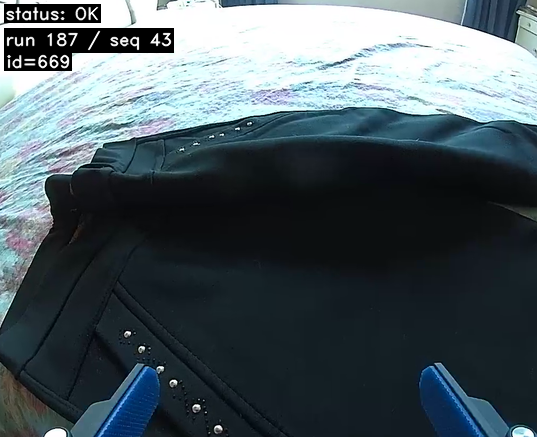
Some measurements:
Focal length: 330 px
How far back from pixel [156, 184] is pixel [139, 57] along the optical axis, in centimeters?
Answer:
46.0 cm
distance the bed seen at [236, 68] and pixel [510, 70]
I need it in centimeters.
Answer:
75.3 cm
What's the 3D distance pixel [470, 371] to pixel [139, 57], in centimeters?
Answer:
86.6 cm
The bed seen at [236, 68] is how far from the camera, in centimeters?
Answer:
54.5 cm
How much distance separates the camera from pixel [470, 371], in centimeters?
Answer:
14.5 cm
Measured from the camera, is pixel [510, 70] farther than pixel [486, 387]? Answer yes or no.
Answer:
Yes
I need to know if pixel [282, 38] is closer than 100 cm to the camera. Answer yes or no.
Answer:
Yes
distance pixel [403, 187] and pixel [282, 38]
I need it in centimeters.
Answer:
61.4 cm
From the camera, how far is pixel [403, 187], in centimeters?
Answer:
25.1 cm
